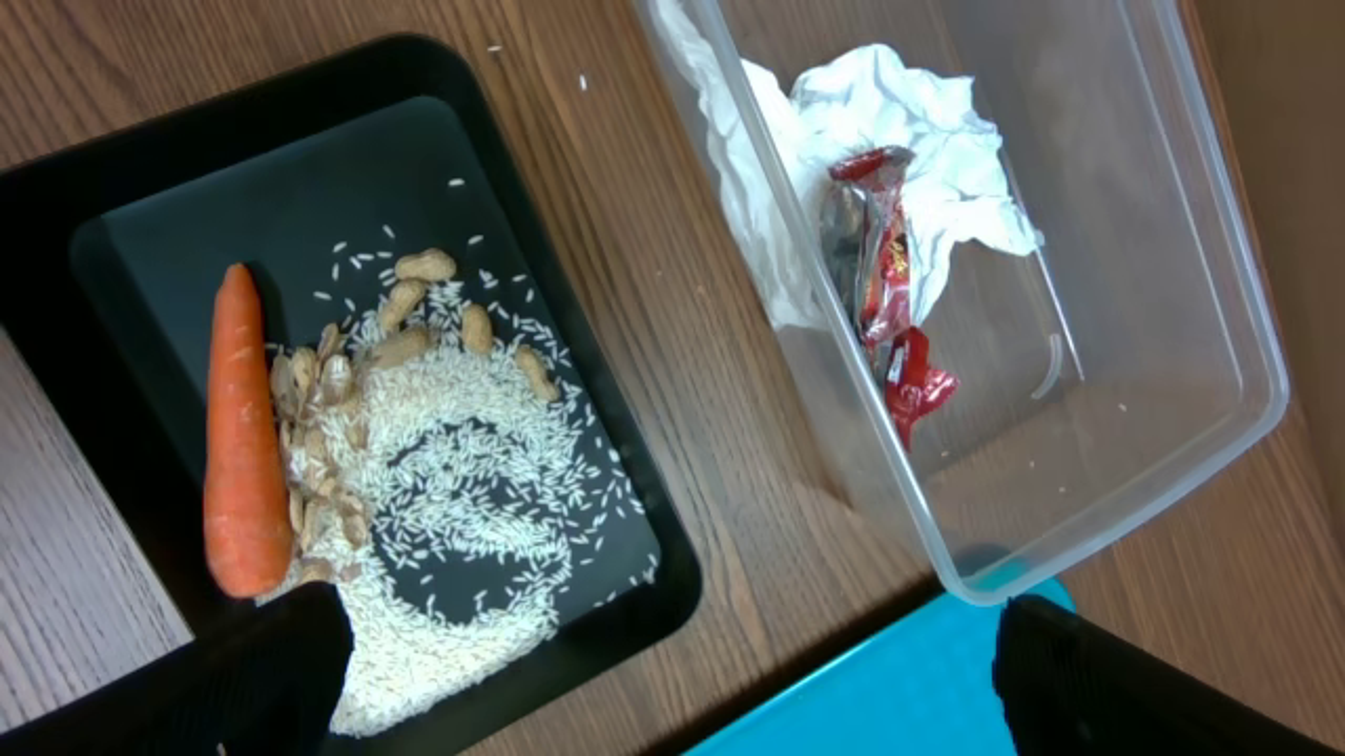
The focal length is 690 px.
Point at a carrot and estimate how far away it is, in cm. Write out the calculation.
Position in the image: (249, 538)
Opposite edges: (247, 274), (247, 597)
Size in pixels = 597 - 274 = 323 px
Actual size: about 13.2 cm
Distance from the camera = focal length * actual size / size in pixels = 690 * 13.2 / 323 = 28.2 cm
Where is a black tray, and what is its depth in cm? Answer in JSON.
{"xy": [114, 368], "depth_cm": 27.4}
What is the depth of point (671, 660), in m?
0.34
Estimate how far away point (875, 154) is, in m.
0.31
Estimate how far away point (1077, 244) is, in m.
0.36
